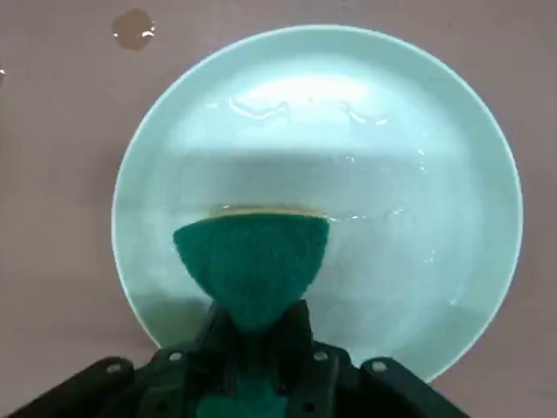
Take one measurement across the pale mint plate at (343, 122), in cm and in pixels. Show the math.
True span ≈ 17.6 cm
Opposite edges: (120, 168), (521, 221)
Span in the image = √((521 − 120)² + (221 − 168)²) = 404 px
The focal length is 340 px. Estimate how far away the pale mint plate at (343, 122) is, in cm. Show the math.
Depth = focal length × true span / span in the image = 340 × 17.6 / 404 = 14.8 cm
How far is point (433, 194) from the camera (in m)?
0.160
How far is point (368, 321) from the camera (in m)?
0.177
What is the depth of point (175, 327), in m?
0.169
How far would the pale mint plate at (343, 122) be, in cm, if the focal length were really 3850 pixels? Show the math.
Depth = focal length × true span / span in the image = 3850 × 17.6 / 404 = 167.7 cm
